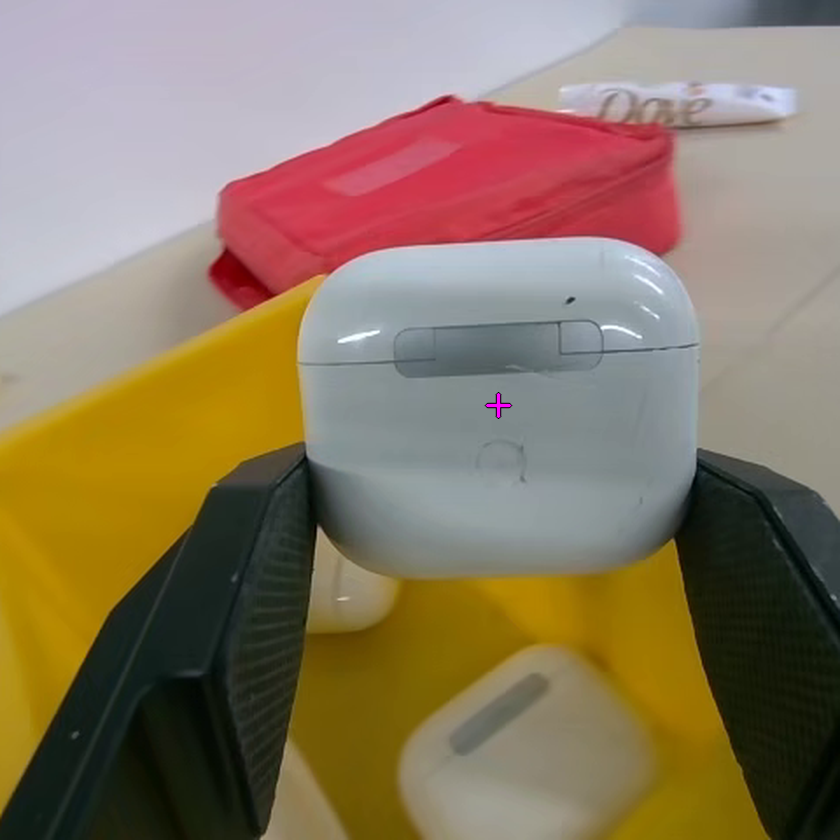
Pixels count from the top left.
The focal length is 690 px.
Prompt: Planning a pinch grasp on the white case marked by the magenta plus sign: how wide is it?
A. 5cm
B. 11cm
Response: A. 5cm

